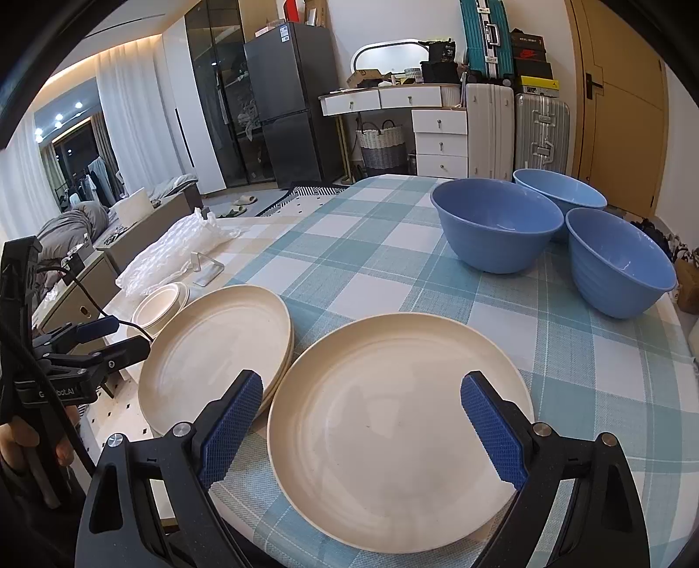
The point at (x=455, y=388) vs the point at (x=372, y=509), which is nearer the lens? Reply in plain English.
The nearer one is the point at (x=372, y=509).
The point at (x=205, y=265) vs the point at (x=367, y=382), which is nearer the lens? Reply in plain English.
The nearer one is the point at (x=367, y=382).
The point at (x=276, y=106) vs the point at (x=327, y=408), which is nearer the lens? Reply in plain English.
The nearer one is the point at (x=327, y=408).
